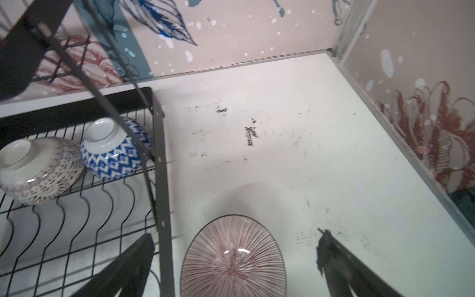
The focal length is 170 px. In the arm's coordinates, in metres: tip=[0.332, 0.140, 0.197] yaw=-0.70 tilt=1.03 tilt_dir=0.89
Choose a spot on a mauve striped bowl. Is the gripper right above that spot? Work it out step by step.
Mauve striped bowl: pixel (233, 262)
Where the gripper would land: (239, 250)
Offset right in the image: about -0.008 m
Offset up in the image: about -0.012 m
Image right, in the arm's axes = (cos(yaw), sin(yaw)) = (cos(-0.70), sin(-0.70)) = (0.765, -0.644)
Image up, in the arm's axes = (-sin(yaw), cos(yaw)) = (0.644, 0.765)
Move = offset right * image right + offset up * image up = -0.008 * (0.765, -0.644) + (-0.012) * (0.644, 0.765) = (-0.014, -0.004) m
Goal = tip + move = (0.332, 0.140) + (-0.014, -0.004) = (0.318, 0.136) m
Distance to move = sqrt((-0.014)^2 + (-0.004)^2) = 0.015 m
Lined up (within 0.02 m)? 0.015 < 0.02, so yes
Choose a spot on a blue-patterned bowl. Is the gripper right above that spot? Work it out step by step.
Blue-patterned bowl: pixel (109, 154)
Where the gripper would land: (239, 250)
Offset right in the image: about -0.202 m
Offset up in the image: about 0.124 m
Image right, in the arm's axes = (cos(yaw), sin(yaw)) = (cos(-0.70), sin(-0.70)) = (0.765, -0.644)
Image up, in the arm's axes = (-sin(yaw), cos(yaw)) = (0.644, 0.765)
Move = offset right * image right + offset up * image up = -0.202 * (0.765, -0.644) + 0.124 * (0.644, 0.765) = (-0.075, 0.225) m
Goal = tip + move = (0.332, 0.140) + (-0.075, 0.225) = (0.257, 0.365) m
Distance to move = sqrt((-0.075)^2 + 0.225^2) = 0.237 m
Lined up (within 0.02 m)? 0.237 >= 0.02, so no
